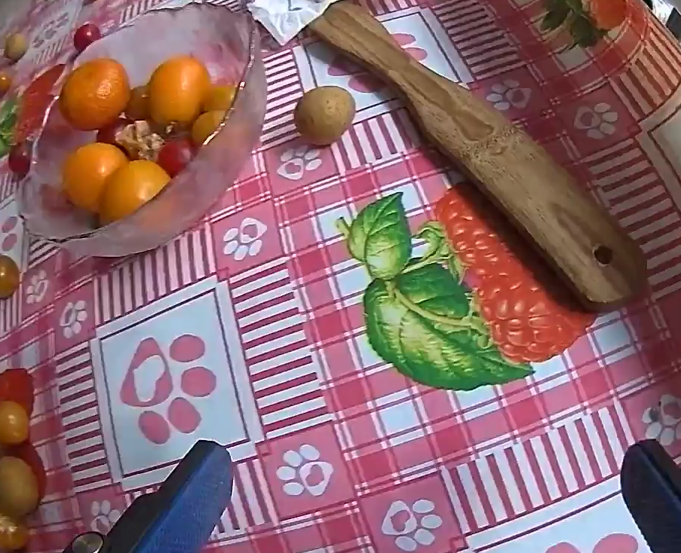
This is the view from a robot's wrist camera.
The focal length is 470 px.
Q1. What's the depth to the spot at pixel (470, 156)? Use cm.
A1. approximately 15.9 centimetres

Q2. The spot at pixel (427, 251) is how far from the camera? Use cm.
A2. approximately 15.7 centimetres

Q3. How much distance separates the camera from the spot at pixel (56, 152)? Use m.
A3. approximately 0.174 metres

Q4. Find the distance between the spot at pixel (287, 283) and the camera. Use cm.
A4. approximately 16.4 centimetres

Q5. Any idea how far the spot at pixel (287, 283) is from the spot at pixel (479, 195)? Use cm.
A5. approximately 7.5 centimetres

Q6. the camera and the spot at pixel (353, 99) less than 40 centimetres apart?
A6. yes

